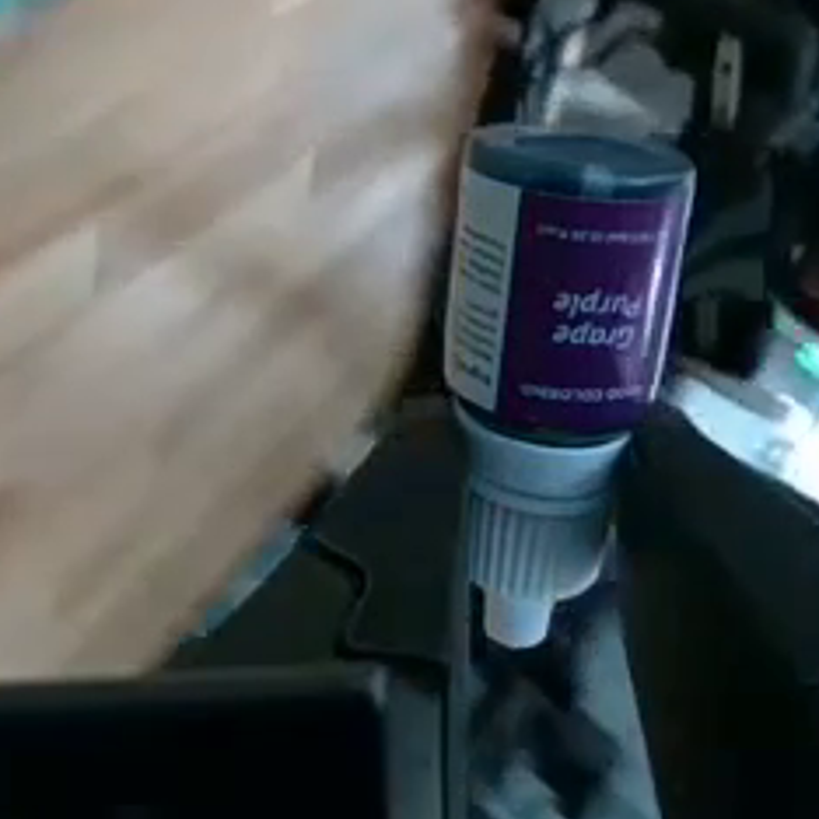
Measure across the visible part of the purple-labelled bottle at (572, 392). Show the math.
True size ≈ 1.8 cm
Edge pixels: (445, 374), (649, 403)
Apparent size = √((649 - 445)² + (403 - 374)²) = 206 px
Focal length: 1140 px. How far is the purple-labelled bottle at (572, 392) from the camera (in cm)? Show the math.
Distance = focal length × true size / apparent size = 1140 × 1.8 / 206 = 10.0 cm
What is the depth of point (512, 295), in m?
0.094
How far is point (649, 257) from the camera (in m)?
0.094
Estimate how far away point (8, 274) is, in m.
0.357
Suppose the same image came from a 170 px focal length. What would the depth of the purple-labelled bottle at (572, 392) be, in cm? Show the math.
Distance = focal length × true size / apparent size = 170 × 1.8 / 206 = 1.5 cm
